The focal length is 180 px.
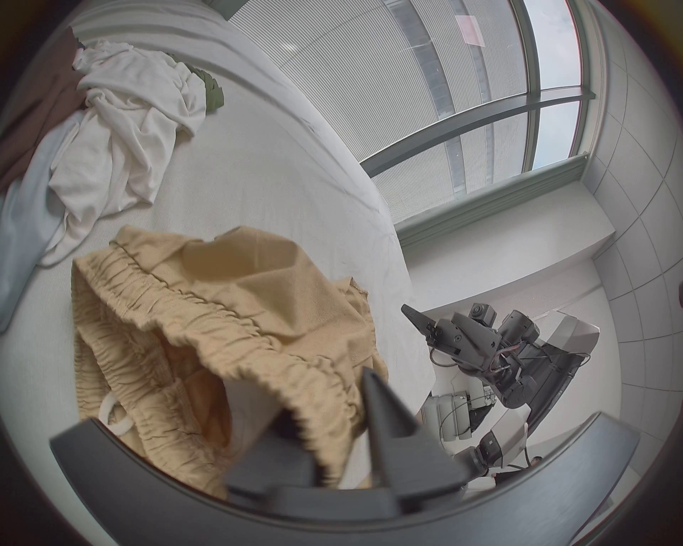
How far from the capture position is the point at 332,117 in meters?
0.972

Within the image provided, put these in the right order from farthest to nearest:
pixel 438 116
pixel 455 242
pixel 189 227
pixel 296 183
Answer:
pixel 455 242, pixel 438 116, pixel 296 183, pixel 189 227

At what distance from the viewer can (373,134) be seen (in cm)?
111.5

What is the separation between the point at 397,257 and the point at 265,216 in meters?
0.903

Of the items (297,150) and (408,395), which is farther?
(408,395)

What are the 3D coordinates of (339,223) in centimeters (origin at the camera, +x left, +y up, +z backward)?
(0.6, 13.4, -47.9)

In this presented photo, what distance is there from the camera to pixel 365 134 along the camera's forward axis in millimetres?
1117

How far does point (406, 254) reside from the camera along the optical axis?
82.49 inches

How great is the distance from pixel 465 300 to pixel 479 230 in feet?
2.585

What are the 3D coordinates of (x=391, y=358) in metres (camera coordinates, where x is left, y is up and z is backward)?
(-0.138, -0.234, -0.468)

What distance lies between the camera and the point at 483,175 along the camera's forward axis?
133.3 centimetres

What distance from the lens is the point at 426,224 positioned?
1.723 meters

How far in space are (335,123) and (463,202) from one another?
1327 mm

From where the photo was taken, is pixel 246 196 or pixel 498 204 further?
pixel 498 204

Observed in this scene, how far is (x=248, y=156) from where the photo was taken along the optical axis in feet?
0.842

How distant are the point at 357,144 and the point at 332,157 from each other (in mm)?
752

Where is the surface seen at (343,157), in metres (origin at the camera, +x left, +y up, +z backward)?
(-0.010, 0.565, -0.805)

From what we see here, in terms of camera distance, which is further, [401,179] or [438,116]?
[401,179]

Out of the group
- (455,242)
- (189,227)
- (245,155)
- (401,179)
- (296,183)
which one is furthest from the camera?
(455,242)

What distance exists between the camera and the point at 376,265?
0.625 m

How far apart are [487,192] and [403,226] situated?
91.0 centimetres

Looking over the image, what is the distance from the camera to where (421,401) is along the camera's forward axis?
60.9cm

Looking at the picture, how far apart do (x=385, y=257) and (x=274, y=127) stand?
62.0cm
